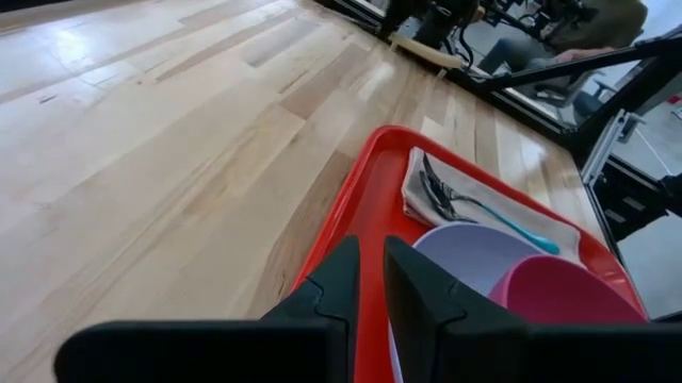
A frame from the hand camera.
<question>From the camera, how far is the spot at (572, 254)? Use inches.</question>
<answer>16.1 in or so.</answer>
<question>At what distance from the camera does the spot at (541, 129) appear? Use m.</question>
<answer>0.691 m from the camera.</answer>
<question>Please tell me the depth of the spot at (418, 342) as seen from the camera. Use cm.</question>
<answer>Approximately 7.4 cm.</answer>
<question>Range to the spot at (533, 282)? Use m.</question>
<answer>That's 0.251 m.</answer>
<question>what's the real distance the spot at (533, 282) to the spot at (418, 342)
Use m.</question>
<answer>The distance is about 0.218 m.</answer>
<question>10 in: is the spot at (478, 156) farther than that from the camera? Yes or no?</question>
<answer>yes</answer>
